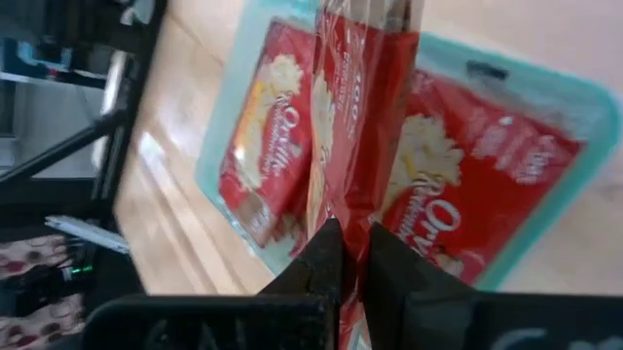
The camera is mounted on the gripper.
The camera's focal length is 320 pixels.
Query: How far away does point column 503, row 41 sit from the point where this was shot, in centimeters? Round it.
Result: Roughly 19 centimeters.
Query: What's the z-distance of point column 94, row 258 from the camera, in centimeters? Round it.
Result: Roughly 73 centimeters.
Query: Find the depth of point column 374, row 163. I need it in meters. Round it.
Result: Roughly 0.08 meters.
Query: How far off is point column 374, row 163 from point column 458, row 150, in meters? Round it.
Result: Roughly 0.09 meters.
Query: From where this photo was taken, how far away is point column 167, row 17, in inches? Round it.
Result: Roughly 19 inches.
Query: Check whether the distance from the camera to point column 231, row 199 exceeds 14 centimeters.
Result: Yes.
